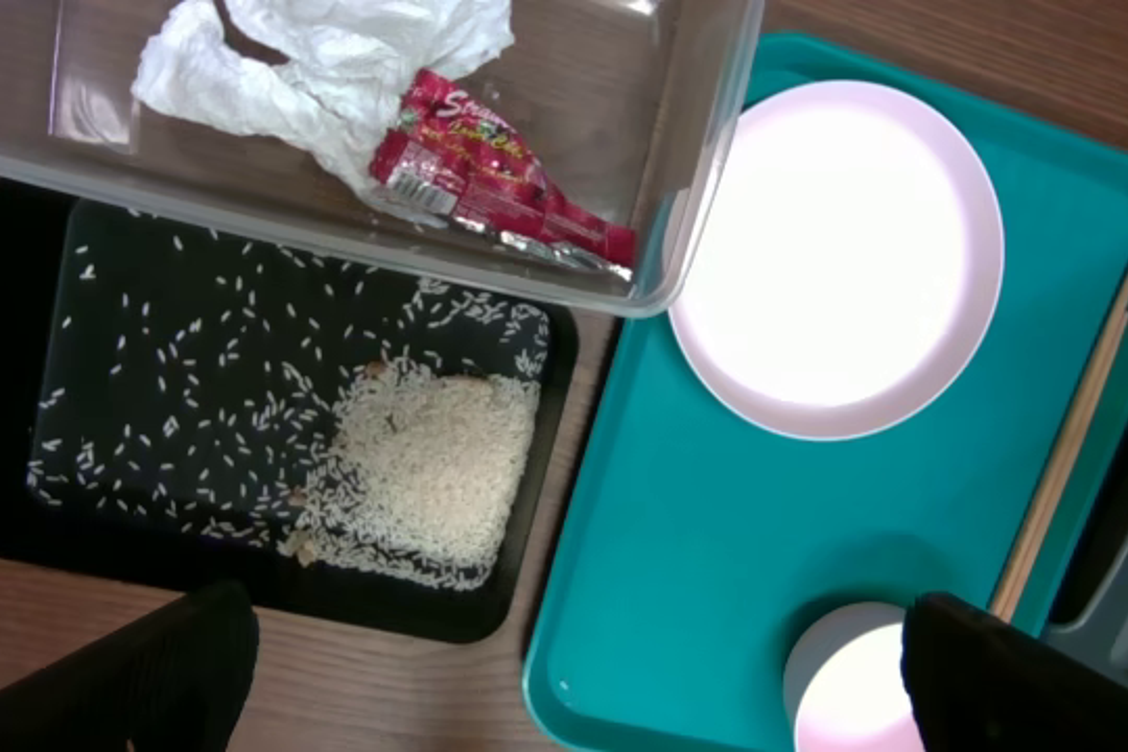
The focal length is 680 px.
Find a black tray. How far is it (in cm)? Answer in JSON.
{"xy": [132, 550], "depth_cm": 35.6}
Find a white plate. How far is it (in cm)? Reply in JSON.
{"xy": [834, 310], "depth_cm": 37.6}
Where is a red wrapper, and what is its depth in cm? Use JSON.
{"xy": [458, 166], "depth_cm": 32.4}
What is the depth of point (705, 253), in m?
0.359
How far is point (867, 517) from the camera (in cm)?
40.2
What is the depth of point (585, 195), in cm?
35.4
